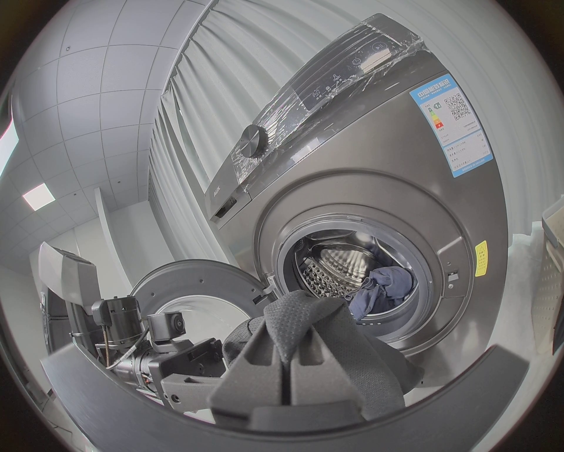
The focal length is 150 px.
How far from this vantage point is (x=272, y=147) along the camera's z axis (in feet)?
0.740

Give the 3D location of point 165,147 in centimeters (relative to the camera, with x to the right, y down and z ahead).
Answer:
(-147.7, -98.4, 150.3)

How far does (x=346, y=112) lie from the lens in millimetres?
154

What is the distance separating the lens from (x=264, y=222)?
32.4 cm

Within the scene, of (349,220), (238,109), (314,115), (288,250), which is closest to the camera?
(314,115)

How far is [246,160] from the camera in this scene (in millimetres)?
271

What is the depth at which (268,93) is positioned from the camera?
71.1 cm

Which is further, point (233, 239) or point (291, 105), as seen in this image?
point (233, 239)

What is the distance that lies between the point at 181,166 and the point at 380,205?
70.84 inches

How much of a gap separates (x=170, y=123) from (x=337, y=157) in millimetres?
2124

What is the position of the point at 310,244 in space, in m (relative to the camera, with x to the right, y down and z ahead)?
(0.122, 0.082, 0.648)

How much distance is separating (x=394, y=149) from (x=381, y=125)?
0.104 ft

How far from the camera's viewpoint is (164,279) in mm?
287

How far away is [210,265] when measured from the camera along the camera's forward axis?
0.339 m

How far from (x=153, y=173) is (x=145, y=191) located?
117.8 cm

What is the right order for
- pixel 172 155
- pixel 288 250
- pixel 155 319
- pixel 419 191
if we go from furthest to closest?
1. pixel 172 155
2. pixel 288 250
3. pixel 419 191
4. pixel 155 319

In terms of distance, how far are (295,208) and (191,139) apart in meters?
1.597

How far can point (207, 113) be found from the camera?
3.313 ft

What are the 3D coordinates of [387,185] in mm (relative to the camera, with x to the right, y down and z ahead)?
(133, -51, 167)

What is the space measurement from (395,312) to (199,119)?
5.679 ft

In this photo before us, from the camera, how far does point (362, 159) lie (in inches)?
6.65

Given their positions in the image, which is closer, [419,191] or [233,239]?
[419,191]
